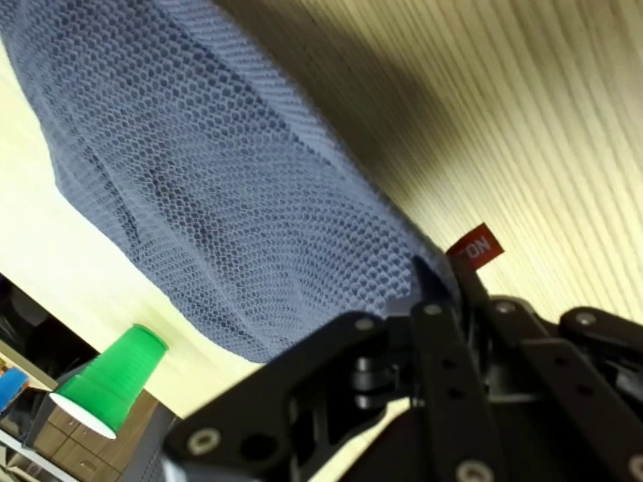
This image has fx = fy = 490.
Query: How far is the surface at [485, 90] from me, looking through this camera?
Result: The range from the camera to the surface at [485, 90] is 0.202 m.
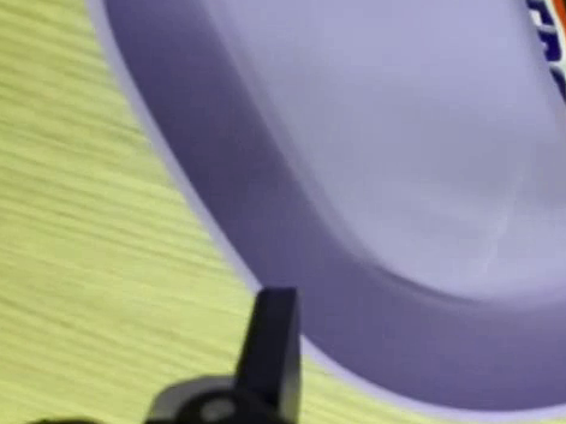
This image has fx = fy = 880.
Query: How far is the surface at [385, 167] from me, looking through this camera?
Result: The range from the camera to the surface at [385, 167] is 0.225 m.
